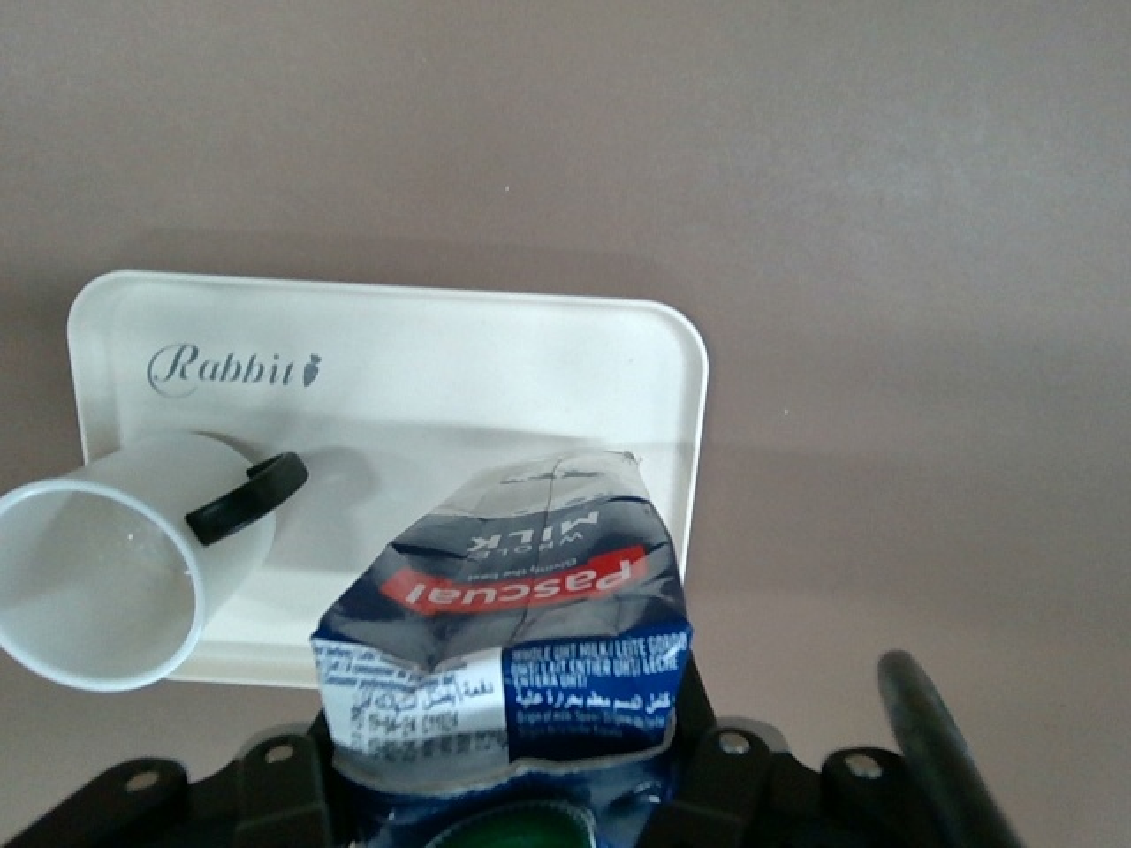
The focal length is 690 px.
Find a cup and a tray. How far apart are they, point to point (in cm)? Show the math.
Cup: pixel (124, 552), depth ≈ 34.1 cm
Tray: pixel (402, 389), depth ≈ 34.0 cm
Difference in the image plane ≈ 16.3 cm
Depth difference = 34.1 − 34.0 = 0.1 cm
Distance = √(difference in the image plane² + depth difference²) = √(16.3² + 0.1²) = 16.3 cm
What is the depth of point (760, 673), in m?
0.387
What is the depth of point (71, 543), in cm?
31.4
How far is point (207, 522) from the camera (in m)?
0.276
